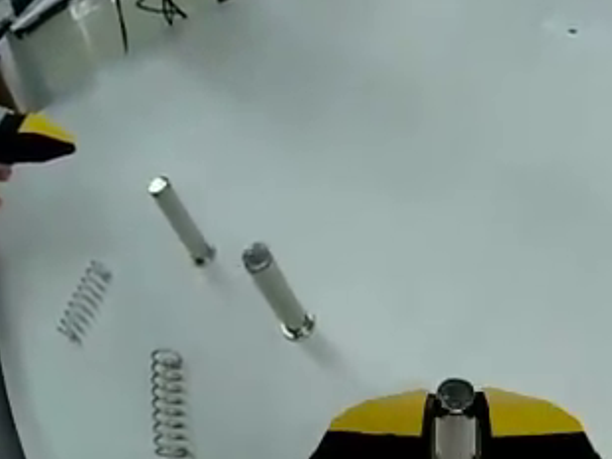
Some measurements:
> distance from camera to the surface at [197, 402] in inches? Round it. Digits only.
7
> Depth to the surface at [296, 252], please. Use inches. Round it. Digits only.
9
> Which is further into the scene, the surface at [161, 220] or the surface at [262, 325]?
surface at [161, 220]
> Quick one: depth of the surface at [159, 186] in inches? Round it. Digits only.
8
> the depth at the surface at [311, 272] in inches? Round it. Digits only.
9
